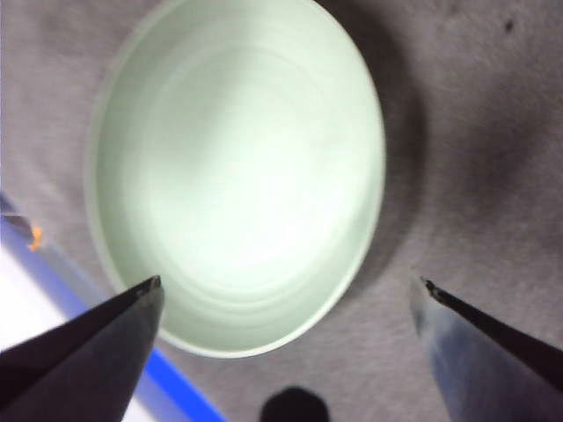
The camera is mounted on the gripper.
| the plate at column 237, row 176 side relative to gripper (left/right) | left |
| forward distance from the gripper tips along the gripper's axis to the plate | 10.3 centimetres |
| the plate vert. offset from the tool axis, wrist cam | up by 0.8 centimetres |
